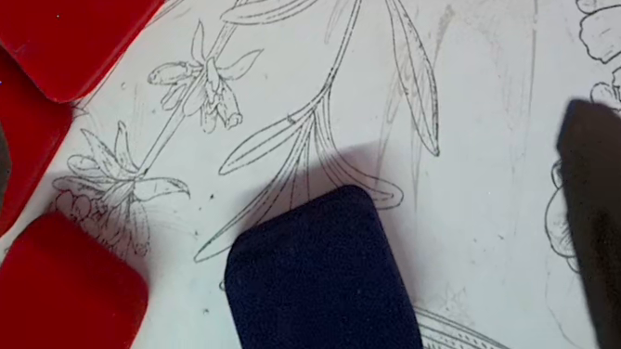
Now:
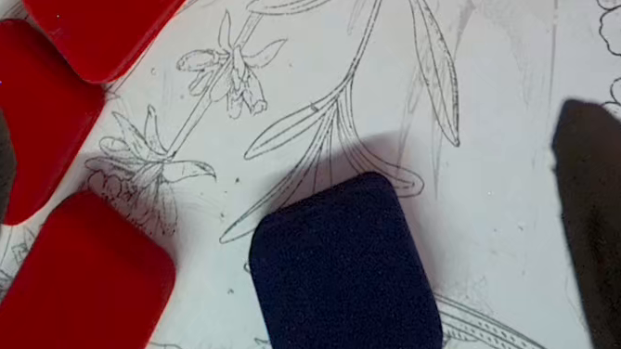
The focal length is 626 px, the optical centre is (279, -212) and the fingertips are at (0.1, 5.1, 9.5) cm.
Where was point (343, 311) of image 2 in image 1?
[321, 329]
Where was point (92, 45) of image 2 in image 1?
[58, 61]
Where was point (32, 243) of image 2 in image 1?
out of view
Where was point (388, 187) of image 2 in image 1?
[367, 199]
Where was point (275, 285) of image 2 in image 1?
[251, 303]
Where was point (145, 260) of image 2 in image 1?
[116, 281]
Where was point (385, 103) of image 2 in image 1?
[364, 113]
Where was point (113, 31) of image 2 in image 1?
[81, 45]
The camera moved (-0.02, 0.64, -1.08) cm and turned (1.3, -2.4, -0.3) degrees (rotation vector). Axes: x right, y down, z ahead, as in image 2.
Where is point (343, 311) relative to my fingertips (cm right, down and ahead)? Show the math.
Same point in image 1: (321, 329)
Lens distortion: small
Corrected for the turn = (321, 329) rotated by (-1.3, 2.4, 0.3) degrees = (346, 357)
Shift in y = 357 − 311 = 46 px
Pixels from centre = 357 − (-212) = 569 px
Depth = (focal length × move down − pixels from centre × move ahead) / shift = (626 × 0.64 − 569 × (-1.08)) / 46 = (400.64 − (-614.52)) / 46 = 1015.16 / 46 = 22.1 cm
Right of the camera ≈ 2.3 cm
Down from the camera ≈ 17.2 cm
Offset = (right, down, depth) − fingertips = (2.3, 17.2, 22.1) − (0.1, 5.1, 9.5) = (2.2, 12.1, 12.6) cm
Is that point where the fingertips would close? no
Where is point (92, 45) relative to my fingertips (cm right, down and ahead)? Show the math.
Same point in image 1: (58, 61)
Lens distortion: small
Corrected for the turn = (58, 61) rotated by (-1.3, 2.4, 0.3) degrees = (84, 73)
Shift in y = 73 − 45 = 28 px
Pixels from centre = 73 − (-212) = 285 px
Depth = (focal length × move down − pixels from centre × move ahead) / shift = (626 × 0.64 − 285 × (-1.08)) / 28 = (400.64 − (-307.8)) / 28 = 708.44 / 28 = 25.3 cm
Right of the camera ≈ -7.6 cm
Down from the camera ≈ 9.7 cm
Offset = (right, down, depth) − fingertips = (-7.6, 9.7, 25.3) − (0.1, 5.1, 9.5) = (-7.7, 4.6, 15.8) cm
Is that point where the fingertips would close? no
